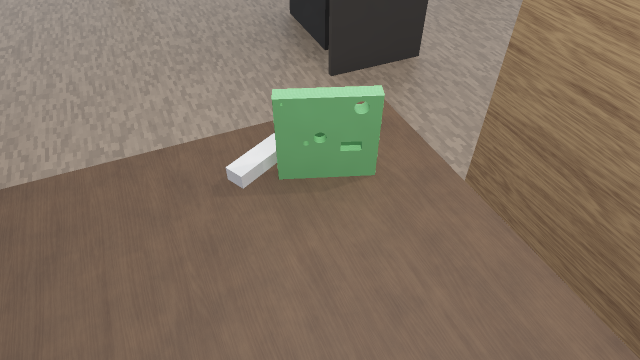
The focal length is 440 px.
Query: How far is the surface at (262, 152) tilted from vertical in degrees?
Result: 89
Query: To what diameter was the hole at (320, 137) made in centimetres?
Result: 1.9
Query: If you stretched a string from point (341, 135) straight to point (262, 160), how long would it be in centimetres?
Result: 13.3
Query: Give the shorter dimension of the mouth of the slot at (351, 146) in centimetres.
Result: 1.7
